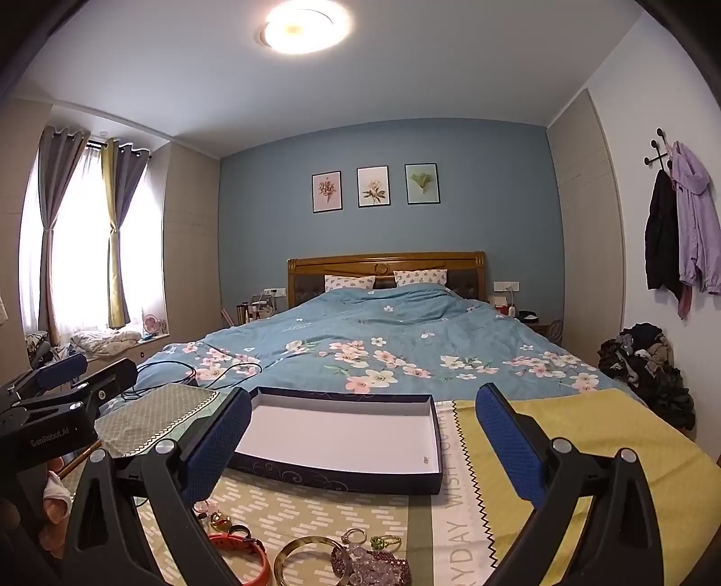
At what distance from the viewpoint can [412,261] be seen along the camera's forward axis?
2.332 metres

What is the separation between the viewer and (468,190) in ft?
7.272

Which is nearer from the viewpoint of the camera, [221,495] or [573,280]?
[221,495]

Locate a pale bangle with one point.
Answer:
[301, 559]

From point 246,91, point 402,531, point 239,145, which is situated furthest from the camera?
point 239,145

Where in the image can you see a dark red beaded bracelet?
[374, 568]

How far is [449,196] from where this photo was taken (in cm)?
226.5

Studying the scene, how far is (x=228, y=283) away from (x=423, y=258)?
6.889ft

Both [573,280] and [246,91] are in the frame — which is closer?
[246,91]

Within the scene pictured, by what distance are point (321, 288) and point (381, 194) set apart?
102.1cm

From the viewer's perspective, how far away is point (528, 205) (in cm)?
211.1

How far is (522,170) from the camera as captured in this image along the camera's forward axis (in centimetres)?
206.1

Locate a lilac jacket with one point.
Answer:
[689, 217]

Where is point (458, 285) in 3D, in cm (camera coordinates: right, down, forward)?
(81.6, -22.4, 222.9)

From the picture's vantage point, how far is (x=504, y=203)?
7.099ft

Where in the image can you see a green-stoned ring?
(385, 541)

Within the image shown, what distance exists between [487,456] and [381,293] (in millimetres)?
1897

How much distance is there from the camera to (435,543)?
0.552 ft

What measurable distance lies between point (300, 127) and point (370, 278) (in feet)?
5.674

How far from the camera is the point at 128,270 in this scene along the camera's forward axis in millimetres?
1881

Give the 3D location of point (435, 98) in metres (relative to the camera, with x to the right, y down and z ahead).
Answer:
(0.634, -1.850, 1.816)
